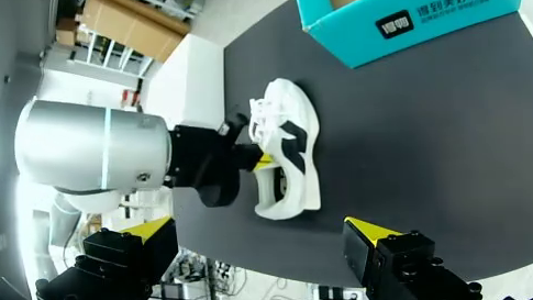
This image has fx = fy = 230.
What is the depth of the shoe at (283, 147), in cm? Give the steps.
Real size: about 27.6 cm
Opposite edges: (283, 79), (285, 218)
Apparent size = sqrt((285 - 283)^2 + (218 - 79)^2) = 139 px
Depth = focal length * real size / apparent size = 230 * 27.6 / 139 = 45.7 cm
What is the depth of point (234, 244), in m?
0.590
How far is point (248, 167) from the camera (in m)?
0.394
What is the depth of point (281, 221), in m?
0.488
